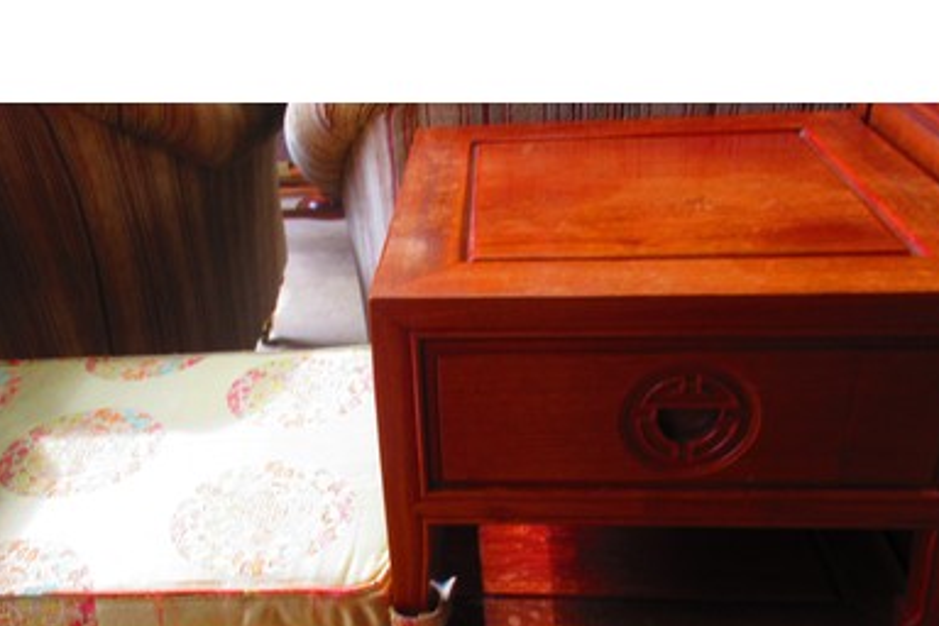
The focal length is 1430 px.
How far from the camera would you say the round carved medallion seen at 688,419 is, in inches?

Somewhere near 39.9 inches.

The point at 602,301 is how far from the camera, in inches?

37.5 inches.

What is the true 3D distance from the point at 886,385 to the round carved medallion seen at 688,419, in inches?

Roughly 5.3 inches in a straight line.

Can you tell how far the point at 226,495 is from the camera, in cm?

It's 122.1 centimeters away.

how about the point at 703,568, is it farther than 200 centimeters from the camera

no

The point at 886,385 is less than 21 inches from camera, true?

no

